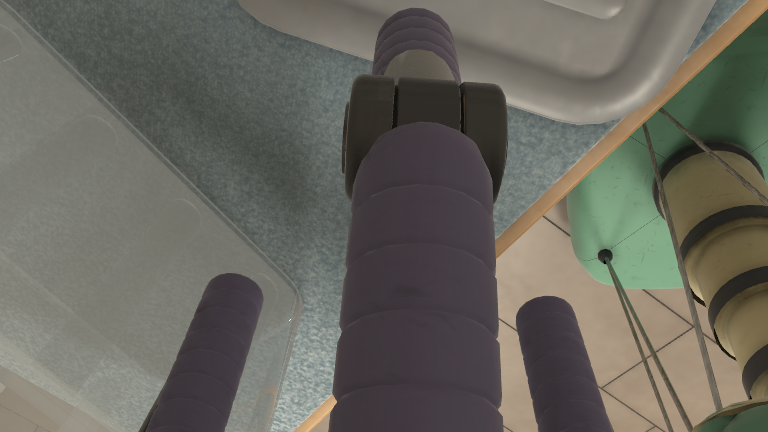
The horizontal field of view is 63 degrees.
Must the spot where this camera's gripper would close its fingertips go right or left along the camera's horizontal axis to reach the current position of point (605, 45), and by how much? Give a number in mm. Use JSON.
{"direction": "right", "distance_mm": 119}

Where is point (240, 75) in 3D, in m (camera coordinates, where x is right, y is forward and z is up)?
(-0.095, 0.414, 0.093)

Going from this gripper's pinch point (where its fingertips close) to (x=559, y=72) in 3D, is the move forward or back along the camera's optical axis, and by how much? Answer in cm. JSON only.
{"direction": "forward", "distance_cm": 22.5}

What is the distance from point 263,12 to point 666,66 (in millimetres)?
228

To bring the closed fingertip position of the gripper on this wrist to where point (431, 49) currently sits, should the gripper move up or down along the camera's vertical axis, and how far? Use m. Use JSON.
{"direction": "up", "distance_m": 0.033}

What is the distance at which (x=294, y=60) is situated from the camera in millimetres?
402

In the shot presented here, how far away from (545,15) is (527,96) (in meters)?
0.046

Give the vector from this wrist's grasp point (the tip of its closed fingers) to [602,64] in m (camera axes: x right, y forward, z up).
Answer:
(0.120, 0.219, 0.093)

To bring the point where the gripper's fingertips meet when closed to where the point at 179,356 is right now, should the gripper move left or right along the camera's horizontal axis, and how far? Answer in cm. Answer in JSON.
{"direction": "left", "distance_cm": 4.4}

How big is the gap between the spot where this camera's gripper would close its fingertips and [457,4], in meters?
0.252

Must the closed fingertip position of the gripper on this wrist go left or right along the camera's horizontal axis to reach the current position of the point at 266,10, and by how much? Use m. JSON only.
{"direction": "left", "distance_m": 0.071}

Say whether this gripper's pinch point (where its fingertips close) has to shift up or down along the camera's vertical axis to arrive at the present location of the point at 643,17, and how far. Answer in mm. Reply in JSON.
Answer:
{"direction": "up", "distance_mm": 114}

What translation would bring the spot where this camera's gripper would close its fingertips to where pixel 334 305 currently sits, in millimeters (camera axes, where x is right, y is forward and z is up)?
(-43, 376, -64)

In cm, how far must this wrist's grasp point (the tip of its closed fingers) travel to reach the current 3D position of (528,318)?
3.6

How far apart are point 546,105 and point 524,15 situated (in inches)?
2.09

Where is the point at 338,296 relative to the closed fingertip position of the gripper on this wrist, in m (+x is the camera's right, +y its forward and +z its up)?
(-0.039, 0.370, -0.056)

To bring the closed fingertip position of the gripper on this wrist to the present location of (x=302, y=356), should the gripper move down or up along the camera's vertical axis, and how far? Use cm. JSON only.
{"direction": "down", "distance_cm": 11.4}

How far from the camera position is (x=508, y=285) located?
5.051ft

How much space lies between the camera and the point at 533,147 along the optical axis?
0.404 meters

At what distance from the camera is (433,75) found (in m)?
0.075
